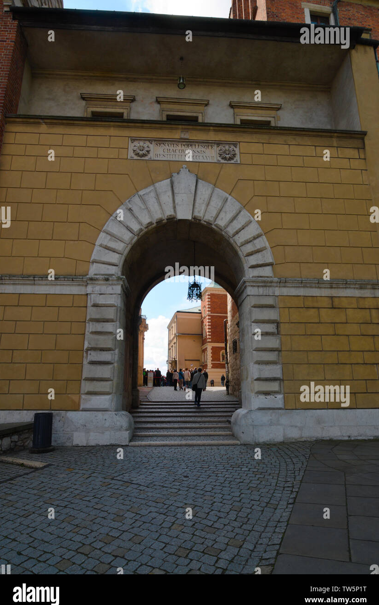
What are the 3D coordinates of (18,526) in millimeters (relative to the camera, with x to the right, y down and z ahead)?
(-1657, 2171, 3377)

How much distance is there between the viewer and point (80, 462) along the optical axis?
579 centimetres

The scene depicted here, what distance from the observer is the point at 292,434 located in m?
7.43

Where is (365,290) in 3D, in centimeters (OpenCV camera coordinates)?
(429, -29, 837)

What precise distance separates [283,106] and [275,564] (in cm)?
1196

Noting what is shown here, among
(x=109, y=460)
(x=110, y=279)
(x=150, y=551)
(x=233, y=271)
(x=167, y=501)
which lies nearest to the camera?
(x=150, y=551)

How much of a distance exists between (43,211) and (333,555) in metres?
8.27

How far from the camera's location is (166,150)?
877 centimetres

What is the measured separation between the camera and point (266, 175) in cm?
878

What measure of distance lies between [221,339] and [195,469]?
33021mm

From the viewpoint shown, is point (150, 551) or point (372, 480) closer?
point (150, 551)

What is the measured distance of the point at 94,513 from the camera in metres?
3.66

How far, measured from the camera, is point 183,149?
881 cm

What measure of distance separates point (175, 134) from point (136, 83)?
10.9ft

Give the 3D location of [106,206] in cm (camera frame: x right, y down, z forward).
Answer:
(-201, -233, 832)

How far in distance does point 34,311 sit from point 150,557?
6093mm

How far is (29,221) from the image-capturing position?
319 inches

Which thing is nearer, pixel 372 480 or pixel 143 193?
pixel 372 480

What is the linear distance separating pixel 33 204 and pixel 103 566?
7.71 m

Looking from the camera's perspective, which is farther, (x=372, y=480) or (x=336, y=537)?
(x=372, y=480)

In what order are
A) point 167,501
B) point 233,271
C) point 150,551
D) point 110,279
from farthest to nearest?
point 233,271 > point 110,279 > point 167,501 > point 150,551

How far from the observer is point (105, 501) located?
13.2ft

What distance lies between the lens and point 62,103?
10.3 meters
